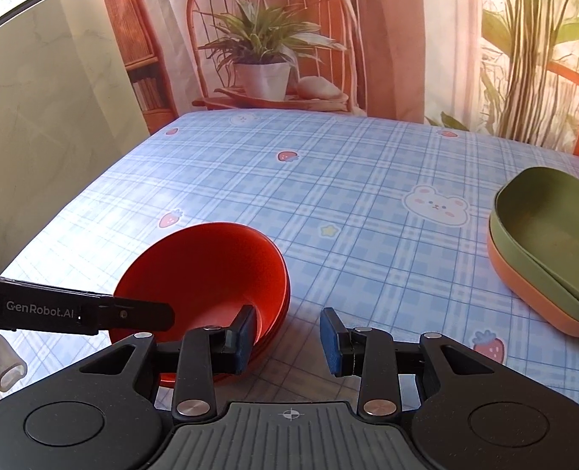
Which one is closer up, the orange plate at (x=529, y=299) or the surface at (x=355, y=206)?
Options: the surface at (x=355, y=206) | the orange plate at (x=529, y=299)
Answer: the orange plate at (x=529, y=299)
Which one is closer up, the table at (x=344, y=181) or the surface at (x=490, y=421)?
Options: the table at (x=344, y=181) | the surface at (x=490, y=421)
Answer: the surface at (x=490, y=421)
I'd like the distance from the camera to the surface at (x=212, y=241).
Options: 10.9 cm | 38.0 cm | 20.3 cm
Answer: 20.3 cm
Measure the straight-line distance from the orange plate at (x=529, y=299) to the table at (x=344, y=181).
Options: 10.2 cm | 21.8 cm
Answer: 21.8 cm
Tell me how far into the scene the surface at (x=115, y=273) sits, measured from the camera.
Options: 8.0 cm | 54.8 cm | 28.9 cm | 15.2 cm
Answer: 28.9 cm
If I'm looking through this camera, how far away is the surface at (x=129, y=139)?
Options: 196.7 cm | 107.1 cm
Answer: 107.1 cm
